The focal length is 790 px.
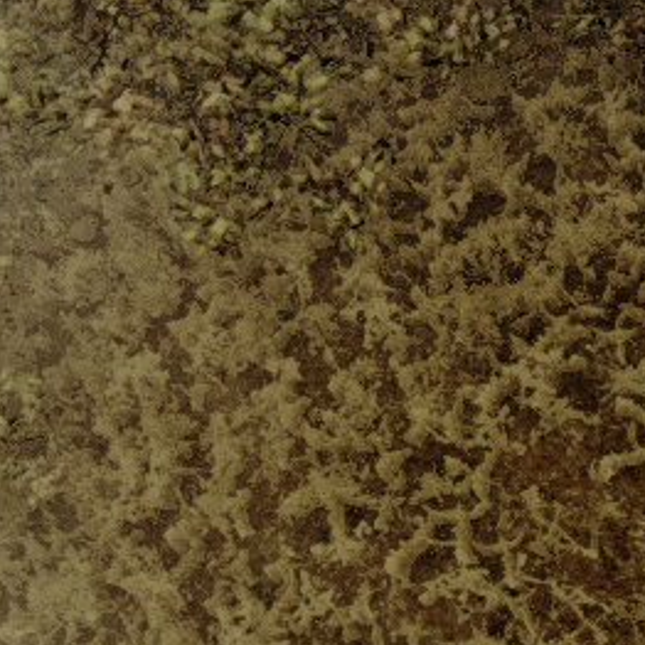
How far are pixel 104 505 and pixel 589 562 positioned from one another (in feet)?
13.7

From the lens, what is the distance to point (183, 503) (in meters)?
7.19

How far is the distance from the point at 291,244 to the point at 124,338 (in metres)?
2.13

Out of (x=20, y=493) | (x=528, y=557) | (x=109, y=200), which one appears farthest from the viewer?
(x=109, y=200)

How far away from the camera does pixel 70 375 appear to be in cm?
813

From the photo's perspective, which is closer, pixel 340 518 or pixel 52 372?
pixel 340 518

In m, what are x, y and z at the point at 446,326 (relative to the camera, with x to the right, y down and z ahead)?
(1.00, -0.01, 7.07)

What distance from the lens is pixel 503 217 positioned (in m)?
7.25

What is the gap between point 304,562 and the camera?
6.95 m

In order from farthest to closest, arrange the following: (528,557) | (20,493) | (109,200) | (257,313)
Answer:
(109,200), (20,493), (257,313), (528,557)

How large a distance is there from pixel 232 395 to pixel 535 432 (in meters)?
2.72

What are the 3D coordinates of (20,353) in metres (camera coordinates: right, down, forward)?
(-3.49, 0.35, 8.72)

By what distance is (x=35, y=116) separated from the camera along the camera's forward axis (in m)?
4.66

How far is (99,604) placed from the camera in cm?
719

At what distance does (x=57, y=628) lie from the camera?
703cm

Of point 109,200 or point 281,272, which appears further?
point 109,200

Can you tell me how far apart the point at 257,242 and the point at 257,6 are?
3.63m

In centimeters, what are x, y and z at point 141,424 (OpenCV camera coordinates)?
(-172, 93, 730)

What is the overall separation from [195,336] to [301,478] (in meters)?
1.89

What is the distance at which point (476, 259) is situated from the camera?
741 centimetres

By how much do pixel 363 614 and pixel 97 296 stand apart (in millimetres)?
4328

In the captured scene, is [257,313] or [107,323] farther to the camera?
[107,323]

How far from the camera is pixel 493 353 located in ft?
21.8
